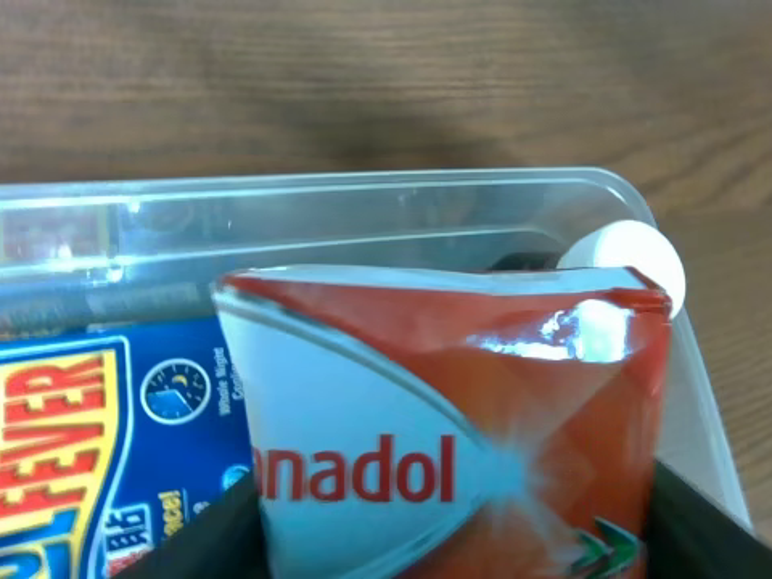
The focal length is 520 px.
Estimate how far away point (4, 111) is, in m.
0.205
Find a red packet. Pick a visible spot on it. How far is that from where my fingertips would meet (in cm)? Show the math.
Where the fingertips would meet: pixel (439, 475), depth: about 9.5 cm
Red packet: pixel (452, 391), depth: about 6.8 cm
Forward = object depth - fingertip depth = 6.8 - 9.5 = -2.7 cm
Right of the fingertips: about 0.2 cm
Down from the fingertips: about -2.1 cm
Distance = sqrt(forward^2 + right^2 + down^2) = sqrt((-2.7)^2 + 0.2^2 + (-2.1)^2) = 3.4 cm
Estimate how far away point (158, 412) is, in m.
0.163
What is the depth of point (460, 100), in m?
0.275
